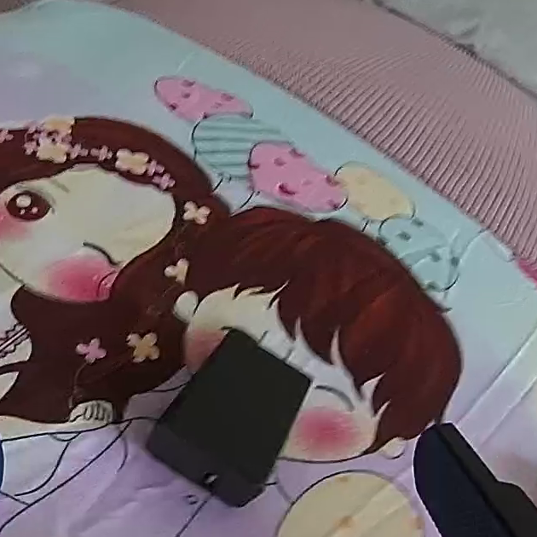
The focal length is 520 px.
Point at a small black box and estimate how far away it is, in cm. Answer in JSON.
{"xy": [223, 433], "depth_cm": 16.9}
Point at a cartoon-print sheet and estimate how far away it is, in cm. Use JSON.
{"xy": [20, 222], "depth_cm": 22.5}
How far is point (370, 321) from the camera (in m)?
0.246
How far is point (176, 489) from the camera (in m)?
0.176
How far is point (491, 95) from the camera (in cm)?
55.2
